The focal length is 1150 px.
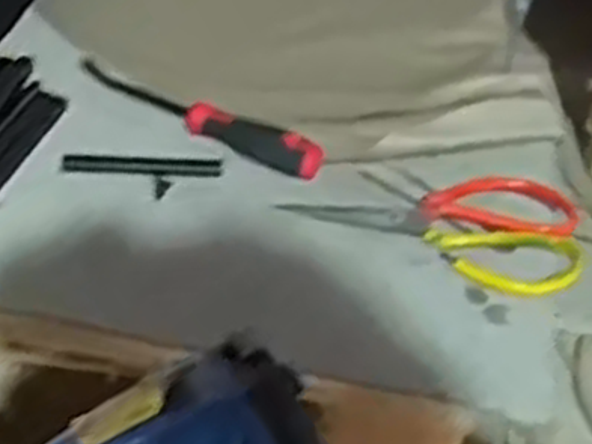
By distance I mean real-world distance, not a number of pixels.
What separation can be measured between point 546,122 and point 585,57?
850 millimetres

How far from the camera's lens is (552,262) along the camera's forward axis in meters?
0.774

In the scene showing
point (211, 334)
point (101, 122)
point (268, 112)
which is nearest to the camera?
point (211, 334)

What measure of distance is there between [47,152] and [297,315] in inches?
8.70

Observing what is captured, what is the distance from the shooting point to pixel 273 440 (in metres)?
0.273

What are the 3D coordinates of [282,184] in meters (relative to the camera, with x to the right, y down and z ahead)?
(-0.010, -0.026, 0.793)

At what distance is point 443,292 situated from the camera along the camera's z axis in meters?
0.747

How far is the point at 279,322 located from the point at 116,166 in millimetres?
168

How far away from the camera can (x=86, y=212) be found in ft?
2.561

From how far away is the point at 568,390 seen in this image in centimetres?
126.3

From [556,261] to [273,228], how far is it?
18.6 cm

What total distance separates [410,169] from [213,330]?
194 millimetres

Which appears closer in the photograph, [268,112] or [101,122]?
[101,122]

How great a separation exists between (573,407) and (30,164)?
0.701m

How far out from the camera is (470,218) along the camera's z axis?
799 mm

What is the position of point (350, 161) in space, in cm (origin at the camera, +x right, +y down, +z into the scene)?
(3.8, -4.3, 83.7)

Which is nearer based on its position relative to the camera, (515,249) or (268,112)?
(515,249)

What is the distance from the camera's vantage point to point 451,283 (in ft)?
2.480

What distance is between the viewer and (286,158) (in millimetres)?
807

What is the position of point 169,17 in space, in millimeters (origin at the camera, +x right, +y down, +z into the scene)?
(-116, -188, 1050)

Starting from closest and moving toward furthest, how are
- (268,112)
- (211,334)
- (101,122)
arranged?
1. (211,334)
2. (101,122)
3. (268,112)

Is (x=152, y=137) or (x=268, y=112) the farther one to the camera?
(x=268, y=112)

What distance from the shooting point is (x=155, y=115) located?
2.757ft
